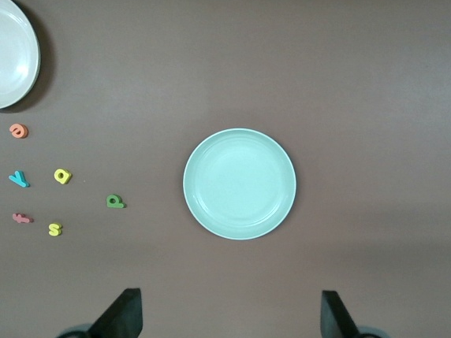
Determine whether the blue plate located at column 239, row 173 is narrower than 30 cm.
yes
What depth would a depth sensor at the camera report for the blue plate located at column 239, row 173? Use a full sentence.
In camera coordinates, the blue plate located at column 239, row 173 has a depth of 55.0 cm.
